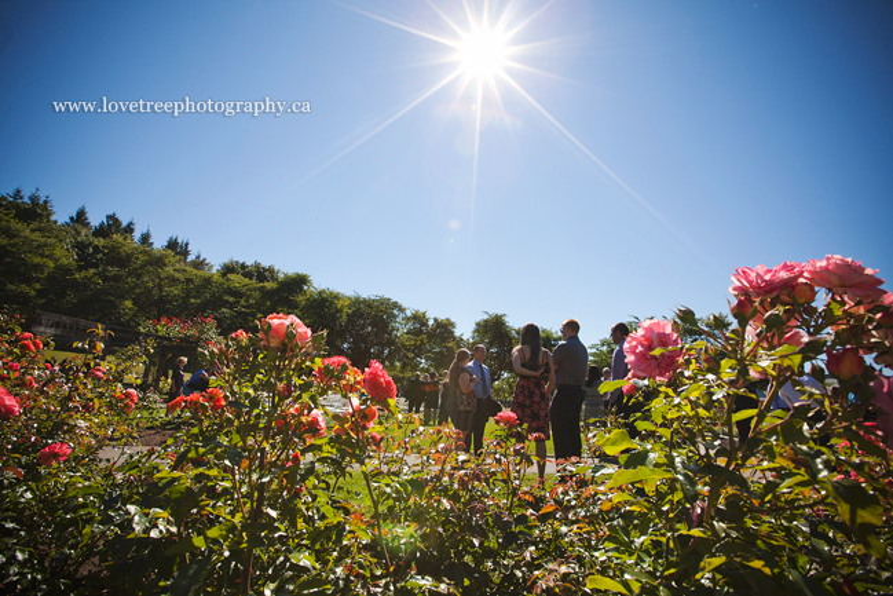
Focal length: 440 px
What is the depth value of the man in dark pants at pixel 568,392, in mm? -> 5006 mm
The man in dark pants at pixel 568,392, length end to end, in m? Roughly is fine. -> 1.57 m
